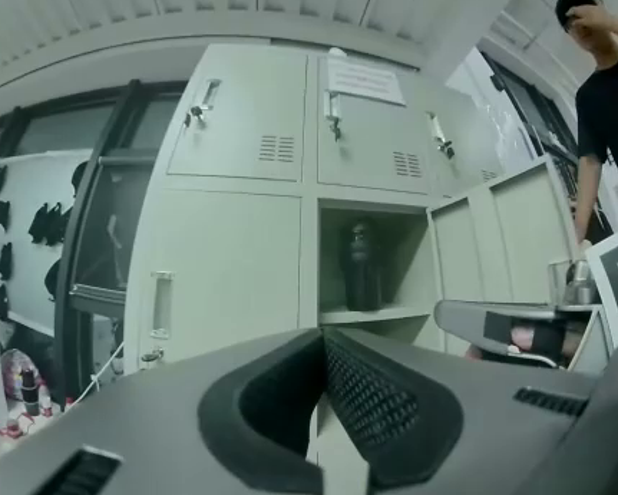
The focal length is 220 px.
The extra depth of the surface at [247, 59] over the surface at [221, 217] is 8.7 cm.
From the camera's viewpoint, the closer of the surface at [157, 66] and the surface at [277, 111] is the surface at [277, 111].
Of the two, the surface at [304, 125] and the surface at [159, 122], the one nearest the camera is the surface at [304, 125].
